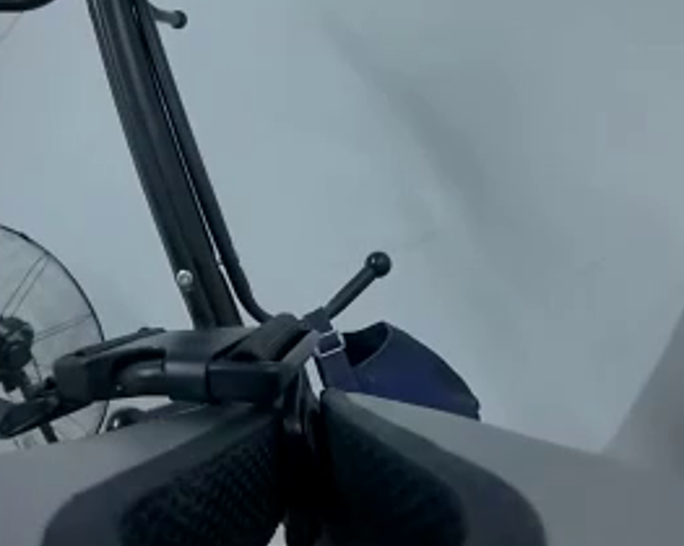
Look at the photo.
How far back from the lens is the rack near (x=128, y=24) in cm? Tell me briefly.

I'd say 24.7 cm.

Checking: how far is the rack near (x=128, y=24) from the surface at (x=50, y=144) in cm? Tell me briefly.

It comes to 125.0 cm.

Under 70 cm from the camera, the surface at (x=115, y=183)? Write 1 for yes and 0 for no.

0

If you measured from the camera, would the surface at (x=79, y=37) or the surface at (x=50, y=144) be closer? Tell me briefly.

The surface at (x=79, y=37) is closest.

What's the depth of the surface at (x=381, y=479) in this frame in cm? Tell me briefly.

About 8.9 cm.

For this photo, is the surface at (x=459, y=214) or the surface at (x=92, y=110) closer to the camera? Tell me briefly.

The surface at (x=459, y=214) is closest.

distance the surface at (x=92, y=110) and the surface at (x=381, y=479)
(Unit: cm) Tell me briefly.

I'd say 134.1 cm.

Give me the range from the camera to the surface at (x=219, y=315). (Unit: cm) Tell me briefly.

That's 28.5 cm.

